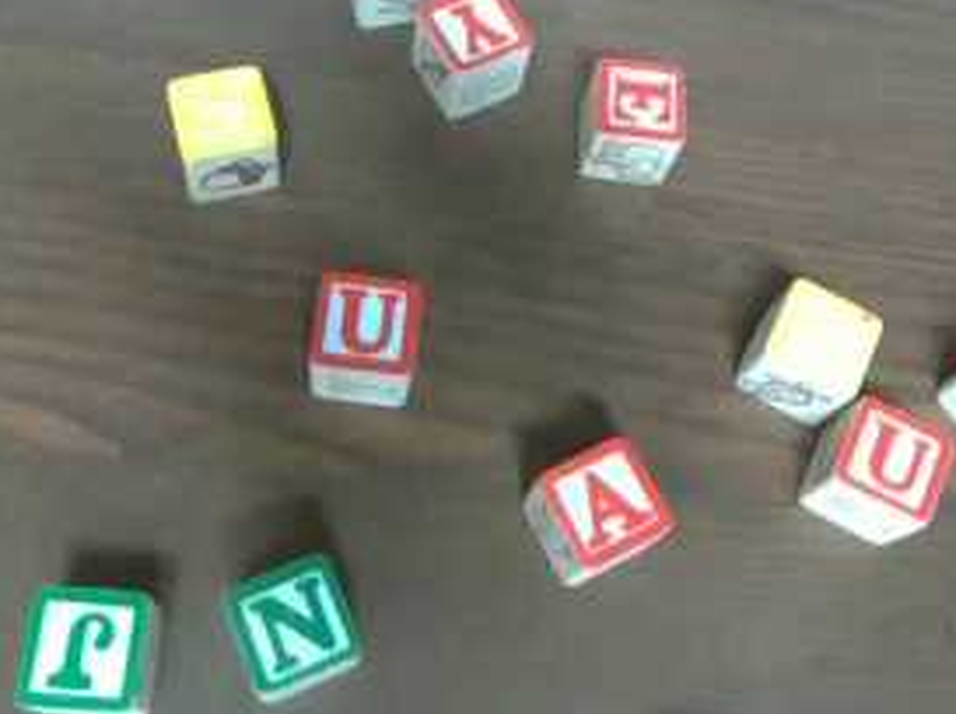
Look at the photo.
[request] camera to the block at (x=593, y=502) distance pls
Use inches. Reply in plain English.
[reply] From the lens, the block at (x=593, y=502) is about 12.6 in away.
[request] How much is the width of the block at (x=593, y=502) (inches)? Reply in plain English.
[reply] Width-wise, the block at (x=593, y=502) comes in at 1.4 in.
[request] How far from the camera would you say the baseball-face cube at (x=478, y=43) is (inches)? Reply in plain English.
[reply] The range from the camera to the baseball-face cube at (x=478, y=43) is 15.0 in.
